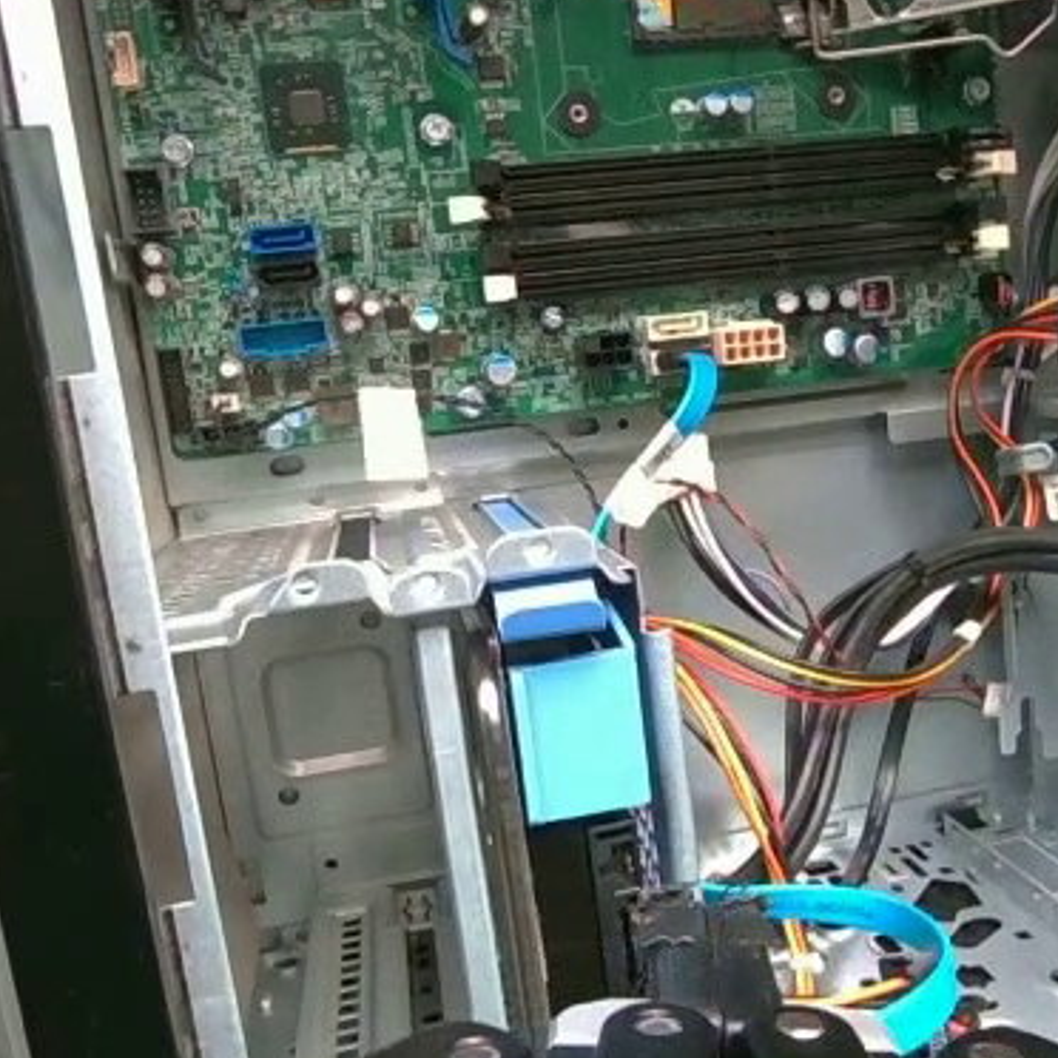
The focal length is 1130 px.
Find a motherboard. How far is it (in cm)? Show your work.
Pixel: (484, 135)
Edge pixels: (120, 152), (988, 64)
Apparent size = √((988 - 120)² + (152 - 64)²) = 872 px
Actual size ≈ 24.3 cm
Depth = focal length × actual size / apparent size = 1130 × 24.3 / 872 = 31.5 cm
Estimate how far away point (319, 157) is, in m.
0.29
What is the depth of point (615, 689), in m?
0.18
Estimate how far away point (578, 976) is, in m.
0.19
